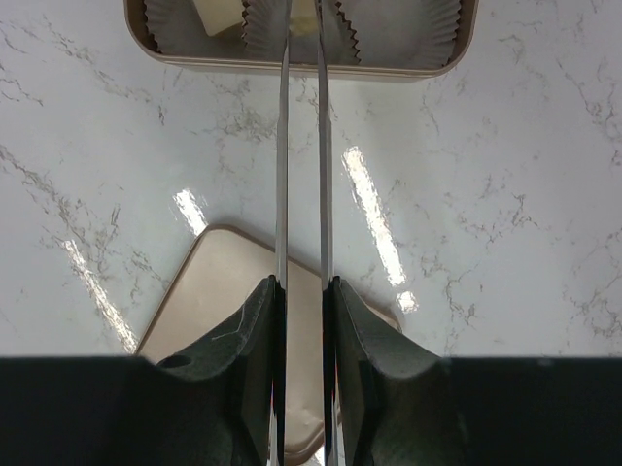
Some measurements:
In this image, the depth of the pleated paper cup at pixel (398,23) is roughly 9.5 inches.
The TCP must translate sideways to align with the pleated paper cup at pixel (398,23), by 2.4 inches to the right.
